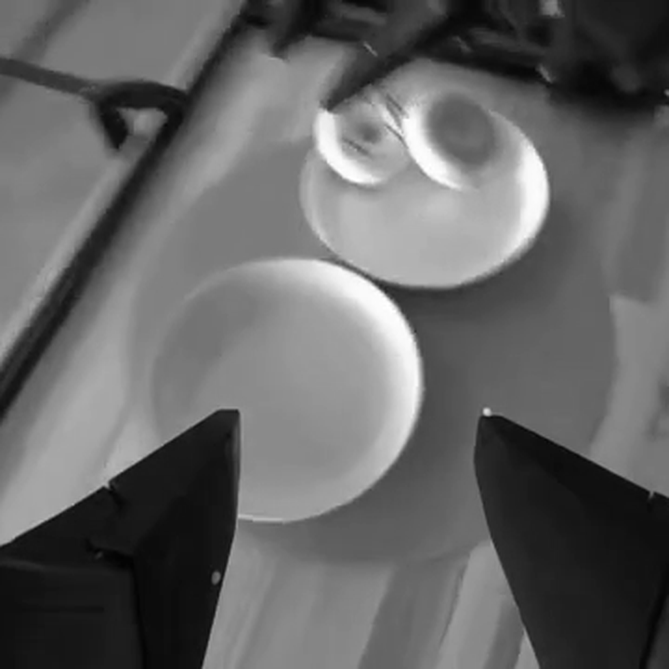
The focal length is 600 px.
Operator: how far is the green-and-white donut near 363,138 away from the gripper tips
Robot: 17.5 inches
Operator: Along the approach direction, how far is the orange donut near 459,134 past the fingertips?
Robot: 16.4 inches
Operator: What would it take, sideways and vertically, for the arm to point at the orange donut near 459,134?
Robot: 4.1 inches right, then 1.8 inches up
